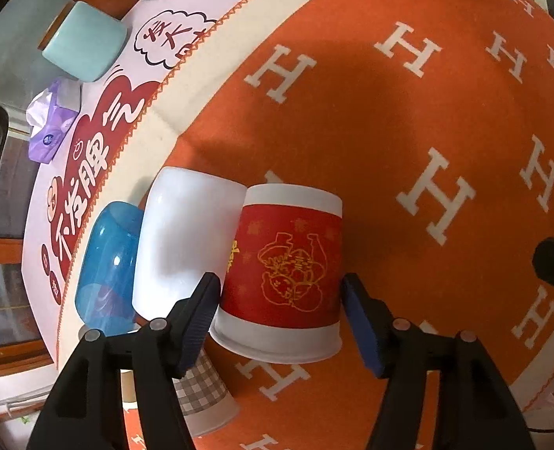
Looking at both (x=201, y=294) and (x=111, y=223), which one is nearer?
(x=201, y=294)

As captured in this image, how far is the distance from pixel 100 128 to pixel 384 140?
33.5 centimetres

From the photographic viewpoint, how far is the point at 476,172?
4.85 inches

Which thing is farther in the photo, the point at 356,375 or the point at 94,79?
the point at 94,79

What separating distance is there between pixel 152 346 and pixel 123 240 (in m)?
0.107

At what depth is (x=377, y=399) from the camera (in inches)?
5.53

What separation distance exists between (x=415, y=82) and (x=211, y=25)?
8.63 inches

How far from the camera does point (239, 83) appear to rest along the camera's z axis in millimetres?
176

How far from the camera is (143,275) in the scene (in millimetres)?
126

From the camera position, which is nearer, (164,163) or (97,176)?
(164,163)

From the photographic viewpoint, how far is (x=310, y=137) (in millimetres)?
159

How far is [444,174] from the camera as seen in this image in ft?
0.431

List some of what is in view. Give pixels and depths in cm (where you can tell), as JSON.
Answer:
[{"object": "purple tissue pack", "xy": [53, 121]}, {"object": "checked cup", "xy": [206, 396], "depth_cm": 13.4}, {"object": "red paper cup", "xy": [288, 271], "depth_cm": 10.1}, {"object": "teal canister", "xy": [86, 41]}, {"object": "white cup", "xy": [186, 235], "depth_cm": 12.5}, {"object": "blue cup", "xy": [107, 262], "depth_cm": 14.4}]

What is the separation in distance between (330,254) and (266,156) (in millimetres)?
91

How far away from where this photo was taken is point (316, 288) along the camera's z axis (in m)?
0.102

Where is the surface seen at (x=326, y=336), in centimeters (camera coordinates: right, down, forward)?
(2.2, 5.1, 10.1)

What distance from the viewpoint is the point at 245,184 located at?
173 millimetres

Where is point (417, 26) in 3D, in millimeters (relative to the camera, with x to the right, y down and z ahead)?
(123, -171, 129)
